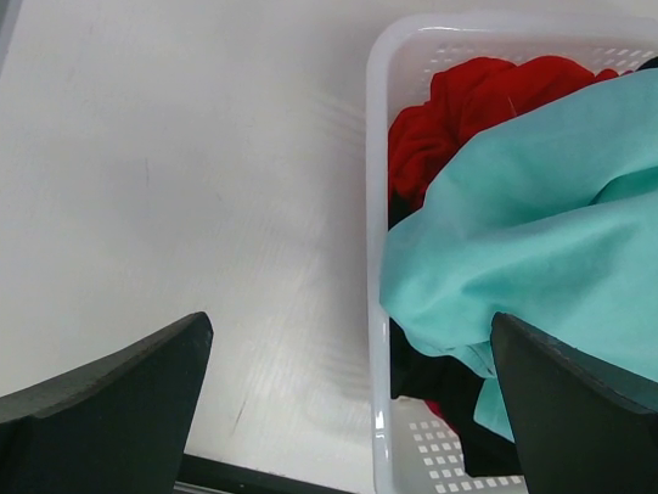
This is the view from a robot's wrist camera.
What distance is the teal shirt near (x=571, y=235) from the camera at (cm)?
It's 23.3 centimeters away.
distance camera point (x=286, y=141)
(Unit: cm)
The camera is 39.3 centimeters from point (x=286, y=141).
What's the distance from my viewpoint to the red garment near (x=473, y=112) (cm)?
About 31.2 centimeters.
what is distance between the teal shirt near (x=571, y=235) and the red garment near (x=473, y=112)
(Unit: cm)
Approximately 11.7 centimeters.
